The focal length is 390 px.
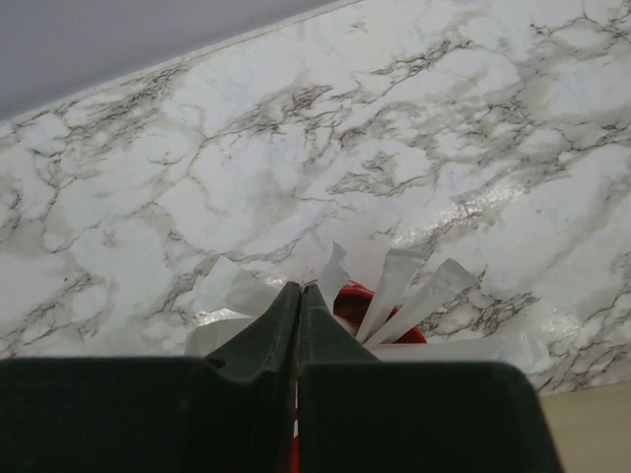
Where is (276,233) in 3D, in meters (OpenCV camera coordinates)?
(-0.039, -0.008, 0.360)

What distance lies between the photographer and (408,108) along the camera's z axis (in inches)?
14.47

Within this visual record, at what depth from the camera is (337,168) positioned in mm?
364

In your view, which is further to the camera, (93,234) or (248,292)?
(93,234)

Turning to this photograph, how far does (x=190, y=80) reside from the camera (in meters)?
0.37

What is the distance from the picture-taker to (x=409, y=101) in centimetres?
36.8

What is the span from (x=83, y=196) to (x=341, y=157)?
9.69 inches

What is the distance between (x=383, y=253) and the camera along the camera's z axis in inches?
14.17

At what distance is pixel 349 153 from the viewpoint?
14.36 inches

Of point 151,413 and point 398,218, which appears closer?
point 151,413

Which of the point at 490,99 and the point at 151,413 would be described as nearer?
the point at 151,413

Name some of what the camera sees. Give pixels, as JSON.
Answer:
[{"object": "red cup", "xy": [367, 301]}]

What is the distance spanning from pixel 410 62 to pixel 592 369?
0.34m

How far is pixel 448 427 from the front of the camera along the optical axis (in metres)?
0.03

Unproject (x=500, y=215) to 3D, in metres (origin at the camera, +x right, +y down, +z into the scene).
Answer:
(0.172, -0.024, 0.363)

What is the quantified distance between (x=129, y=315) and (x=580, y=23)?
51.5cm

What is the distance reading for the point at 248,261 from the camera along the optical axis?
358 millimetres

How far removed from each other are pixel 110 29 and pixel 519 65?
371mm
